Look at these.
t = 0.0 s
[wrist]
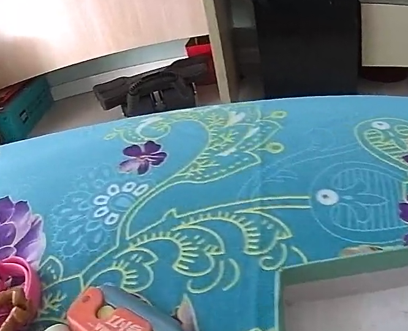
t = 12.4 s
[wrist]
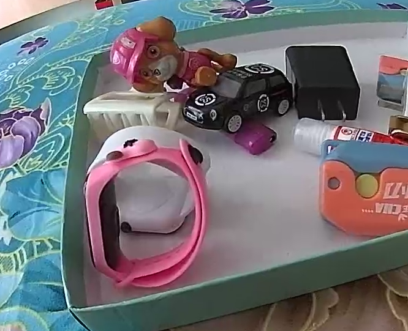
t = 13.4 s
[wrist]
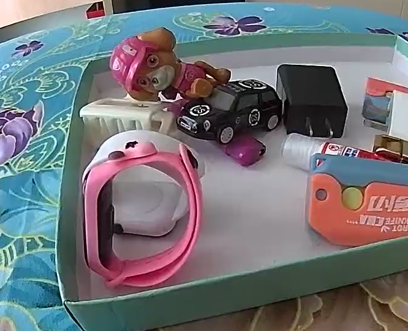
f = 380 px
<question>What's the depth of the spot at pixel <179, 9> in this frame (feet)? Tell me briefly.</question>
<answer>1.5 ft from the camera.</answer>
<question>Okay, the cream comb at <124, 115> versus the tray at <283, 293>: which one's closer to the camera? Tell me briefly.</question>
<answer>The tray, I think.</answer>
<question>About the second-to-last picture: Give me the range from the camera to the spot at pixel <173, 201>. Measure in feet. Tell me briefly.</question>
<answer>Looks like 0.6 ft.</answer>
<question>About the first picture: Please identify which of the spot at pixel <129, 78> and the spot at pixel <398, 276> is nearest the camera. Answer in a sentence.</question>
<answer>The closer one is the spot at pixel <398, 276>.</answer>
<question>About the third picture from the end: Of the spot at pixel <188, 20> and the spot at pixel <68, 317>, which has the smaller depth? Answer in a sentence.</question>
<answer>The spot at pixel <68, 317> is in front.</answer>
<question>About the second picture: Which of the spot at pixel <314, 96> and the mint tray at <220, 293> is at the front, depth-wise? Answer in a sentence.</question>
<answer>The nearer one is the mint tray at <220, 293>.</answer>
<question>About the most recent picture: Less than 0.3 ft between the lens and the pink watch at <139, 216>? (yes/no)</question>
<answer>no</answer>
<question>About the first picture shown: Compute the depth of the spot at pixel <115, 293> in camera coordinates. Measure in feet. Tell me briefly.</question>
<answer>Estimated at 0.7 ft.</answer>
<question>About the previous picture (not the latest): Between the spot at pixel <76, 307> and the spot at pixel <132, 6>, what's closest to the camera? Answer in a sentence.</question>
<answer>The spot at pixel <76, 307> is the nearer one.</answer>
